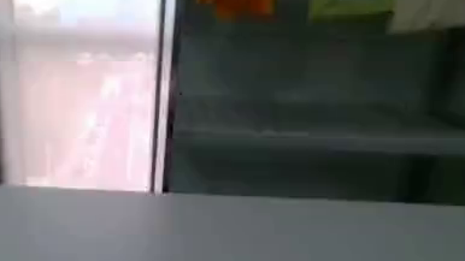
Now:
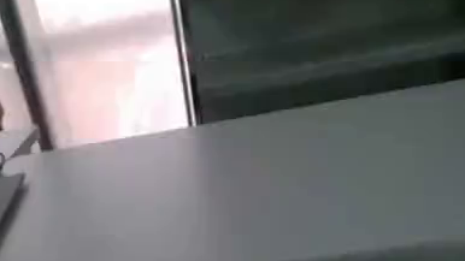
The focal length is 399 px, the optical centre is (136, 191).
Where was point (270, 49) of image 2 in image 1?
[250, 103]
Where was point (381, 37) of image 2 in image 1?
[360, 119]
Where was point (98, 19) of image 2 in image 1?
[78, 24]
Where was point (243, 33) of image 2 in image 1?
[227, 79]
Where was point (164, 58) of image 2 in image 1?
[140, 82]
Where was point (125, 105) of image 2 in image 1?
[88, 121]
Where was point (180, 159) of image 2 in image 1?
[148, 245]
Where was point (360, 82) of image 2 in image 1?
[329, 155]
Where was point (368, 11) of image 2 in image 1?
[350, 88]
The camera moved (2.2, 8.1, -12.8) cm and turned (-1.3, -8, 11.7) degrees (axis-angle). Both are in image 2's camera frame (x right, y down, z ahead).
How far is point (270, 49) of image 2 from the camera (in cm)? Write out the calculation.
In image 1: (250, 103)
Lens distortion: small
With the camera's turn undone = (250, 103) rotated by (1.3, 8, -11.7) degrees = (291, 61)
Parallax in x = 291 - 270 = 21 px
Pixels from centre = 291 - 136 = 155 px
Depth = (focal length * move right - pixels from centre * move ahead) / parallax = (399 * 2.2 - 155 * (-12.8)) / 21 = (877.8 - (-1984)) / 21 = 2861.8 / 21 = 136.3 cm
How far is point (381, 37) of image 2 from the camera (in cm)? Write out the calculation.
In image 1: (360, 119)
Lens distortion: small
With the camera's turn undone = (360, 119) rotated by (1.3, 8, -11.7) degrees = (418, 48)
Parallax in x = 418 - 381 = 37 px
Pixels from centre = 418 - 136 = 282 px
Depth = (focal length * move right - pixels from centre * move ahead) / parallax = (399 * 2.2 - 282 * (-12.8)) / 37 = (877.8 - (-3609.6)) / 37 = 4487.4 / 37 = 121.3 cm
